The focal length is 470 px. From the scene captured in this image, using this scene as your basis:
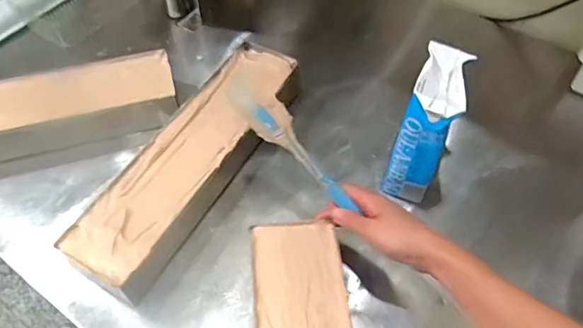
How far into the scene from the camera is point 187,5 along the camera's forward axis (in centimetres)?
84.7

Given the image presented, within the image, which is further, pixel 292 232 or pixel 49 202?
pixel 49 202

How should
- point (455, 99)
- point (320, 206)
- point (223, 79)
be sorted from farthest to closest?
point (223, 79)
point (320, 206)
point (455, 99)

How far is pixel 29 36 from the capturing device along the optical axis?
0.813 meters

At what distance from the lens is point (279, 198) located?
633mm

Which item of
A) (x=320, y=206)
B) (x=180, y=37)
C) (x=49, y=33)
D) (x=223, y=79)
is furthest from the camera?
(x=180, y=37)

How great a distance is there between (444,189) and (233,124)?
31.8cm

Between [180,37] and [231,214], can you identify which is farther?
[180,37]

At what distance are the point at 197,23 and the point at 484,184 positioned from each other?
57.1cm

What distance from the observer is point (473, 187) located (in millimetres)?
665

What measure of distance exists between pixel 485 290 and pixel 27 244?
545mm

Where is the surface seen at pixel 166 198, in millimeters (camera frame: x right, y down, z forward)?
(-151, 42, 564)

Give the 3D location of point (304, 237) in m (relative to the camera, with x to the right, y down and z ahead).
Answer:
(0.015, 0.084, 0.533)

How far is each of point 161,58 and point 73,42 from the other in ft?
0.715

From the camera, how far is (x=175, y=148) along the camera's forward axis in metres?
0.604

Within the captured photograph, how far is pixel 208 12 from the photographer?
0.869m

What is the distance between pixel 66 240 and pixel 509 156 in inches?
22.67

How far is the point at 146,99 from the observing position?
66.6 centimetres

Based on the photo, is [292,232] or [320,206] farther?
[320,206]

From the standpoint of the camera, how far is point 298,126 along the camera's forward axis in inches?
27.75

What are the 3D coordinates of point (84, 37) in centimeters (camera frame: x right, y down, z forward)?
(-36.1, -22.2, 81.5)

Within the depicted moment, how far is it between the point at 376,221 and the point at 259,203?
20.1cm

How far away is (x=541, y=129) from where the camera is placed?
828mm
